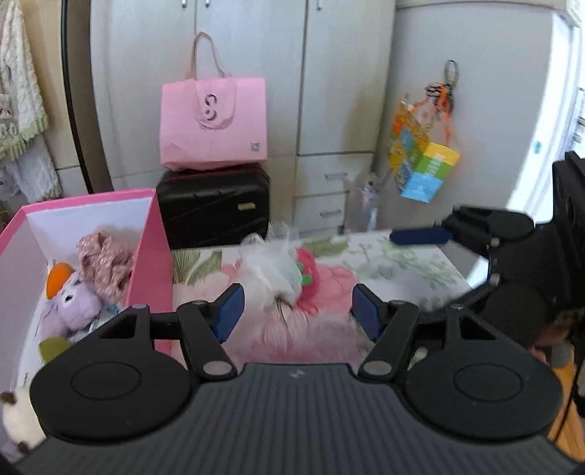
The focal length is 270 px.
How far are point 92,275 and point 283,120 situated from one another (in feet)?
2.722

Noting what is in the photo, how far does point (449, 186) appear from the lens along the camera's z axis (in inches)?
27.76

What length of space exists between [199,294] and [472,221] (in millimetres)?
289

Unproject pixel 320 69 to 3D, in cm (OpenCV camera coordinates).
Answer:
(8.6, -53.8, 83.2)

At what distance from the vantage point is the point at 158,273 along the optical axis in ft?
0.784

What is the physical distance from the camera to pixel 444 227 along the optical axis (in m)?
0.207

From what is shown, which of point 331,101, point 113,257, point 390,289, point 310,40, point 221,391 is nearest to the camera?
point 221,391

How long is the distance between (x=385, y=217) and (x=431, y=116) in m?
0.509

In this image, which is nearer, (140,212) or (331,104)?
(140,212)

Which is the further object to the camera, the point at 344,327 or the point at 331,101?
the point at 331,101

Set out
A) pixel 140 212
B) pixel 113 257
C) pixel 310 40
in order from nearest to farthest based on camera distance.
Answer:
pixel 113 257 < pixel 140 212 < pixel 310 40

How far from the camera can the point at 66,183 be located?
844 millimetres

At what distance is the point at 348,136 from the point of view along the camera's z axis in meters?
1.028

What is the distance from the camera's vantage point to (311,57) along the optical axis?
0.797 metres

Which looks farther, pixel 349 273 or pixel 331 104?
pixel 331 104

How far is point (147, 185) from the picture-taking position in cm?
88.6

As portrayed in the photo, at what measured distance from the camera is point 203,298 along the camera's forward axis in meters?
0.290

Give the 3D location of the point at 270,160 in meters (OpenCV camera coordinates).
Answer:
(-0.093, -0.242, 0.991)

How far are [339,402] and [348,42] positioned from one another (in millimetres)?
1024

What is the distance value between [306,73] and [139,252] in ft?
2.798

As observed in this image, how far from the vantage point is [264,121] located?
2.480 feet

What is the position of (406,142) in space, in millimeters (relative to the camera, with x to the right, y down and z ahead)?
(331, -248, 744)

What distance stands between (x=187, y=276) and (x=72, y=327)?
0.158 m
